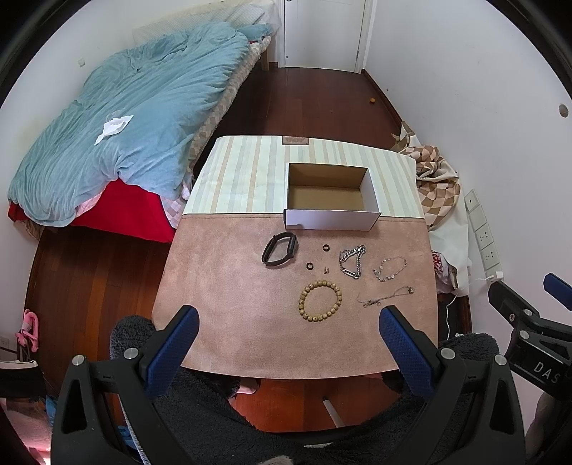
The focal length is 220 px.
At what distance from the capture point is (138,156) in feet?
1.344

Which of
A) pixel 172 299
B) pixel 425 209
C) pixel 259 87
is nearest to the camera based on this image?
pixel 172 299

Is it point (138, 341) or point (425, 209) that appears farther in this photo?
point (425, 209)

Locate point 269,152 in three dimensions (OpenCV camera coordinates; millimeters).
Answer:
(-47, -239, 547)

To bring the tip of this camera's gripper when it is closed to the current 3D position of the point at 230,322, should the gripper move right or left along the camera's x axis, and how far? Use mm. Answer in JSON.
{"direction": "left", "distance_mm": 101}

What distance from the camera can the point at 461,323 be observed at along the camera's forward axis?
70.4cm

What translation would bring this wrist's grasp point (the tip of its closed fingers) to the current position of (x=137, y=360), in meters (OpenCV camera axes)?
(-0.057, 0.010, -0.070)

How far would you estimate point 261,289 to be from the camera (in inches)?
15.34

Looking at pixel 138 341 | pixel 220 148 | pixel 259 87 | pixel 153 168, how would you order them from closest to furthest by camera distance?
pixel 138 341 → pixel 153 168 → pixel 220 148 → pixel 259 87

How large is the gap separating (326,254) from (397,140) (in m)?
0.933

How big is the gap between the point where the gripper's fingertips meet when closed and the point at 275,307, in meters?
0.258

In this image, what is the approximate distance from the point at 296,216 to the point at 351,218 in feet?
0.345

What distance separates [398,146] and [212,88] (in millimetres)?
896

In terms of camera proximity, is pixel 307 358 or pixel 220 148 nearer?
pixel 307 358

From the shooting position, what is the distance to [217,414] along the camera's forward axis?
253 millimetres

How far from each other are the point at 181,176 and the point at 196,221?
0.514 ft

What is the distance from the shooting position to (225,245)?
1.401ft

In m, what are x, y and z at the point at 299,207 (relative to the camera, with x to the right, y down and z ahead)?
(0.025, -0.074, 0.465)

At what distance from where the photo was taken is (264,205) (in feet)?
1.544

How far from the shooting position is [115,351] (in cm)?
26.7

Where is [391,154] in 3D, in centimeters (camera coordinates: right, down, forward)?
(30.7, -26.1, 55.9)

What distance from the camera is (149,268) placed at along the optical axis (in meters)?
0.863

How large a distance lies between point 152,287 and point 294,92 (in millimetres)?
1763

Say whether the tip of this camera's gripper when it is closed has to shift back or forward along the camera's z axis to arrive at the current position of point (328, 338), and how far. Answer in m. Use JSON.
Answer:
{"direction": "forward", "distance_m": 0.219}

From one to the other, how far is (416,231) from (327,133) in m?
1.072

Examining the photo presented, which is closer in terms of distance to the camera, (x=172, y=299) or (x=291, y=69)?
(x=172, y=299)

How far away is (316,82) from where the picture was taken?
5.451ft
